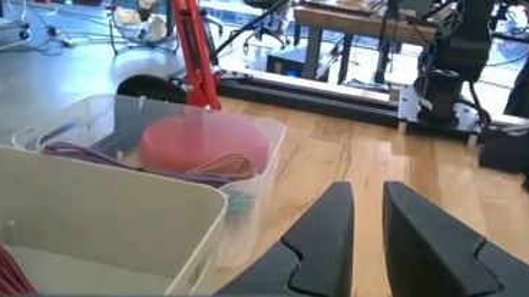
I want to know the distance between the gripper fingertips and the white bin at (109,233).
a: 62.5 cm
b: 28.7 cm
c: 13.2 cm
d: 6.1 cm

b

